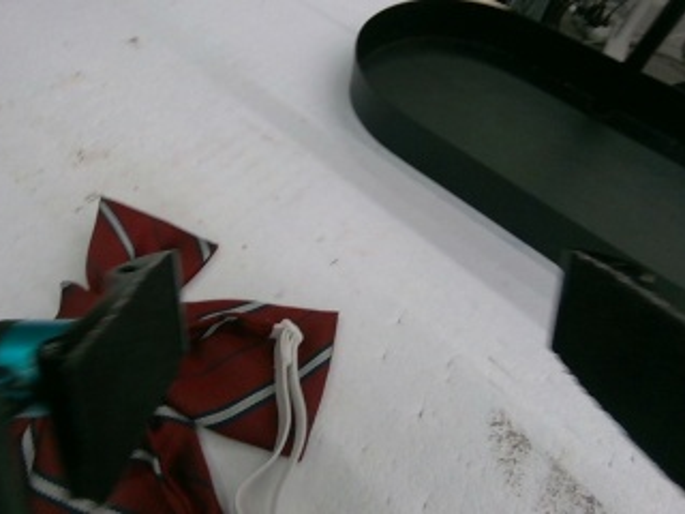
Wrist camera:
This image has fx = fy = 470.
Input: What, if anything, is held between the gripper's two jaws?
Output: Nothing; the jaws are open.
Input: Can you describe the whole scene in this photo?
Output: A pair of dark gripper jaws is open above a white, slightly dirty surface. On the left lies a red striped fabric item that looks like a bow tie, with a white strap attached. At the upper right is a dark tray with a rounded end and a raised rim, with some clutter behind it.
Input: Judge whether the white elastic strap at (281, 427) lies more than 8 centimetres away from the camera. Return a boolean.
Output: true
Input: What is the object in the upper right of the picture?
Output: It is a dark tray with a rounded end and a raised rim.
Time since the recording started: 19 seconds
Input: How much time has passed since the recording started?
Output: 19 seconds have passed since the recording started.
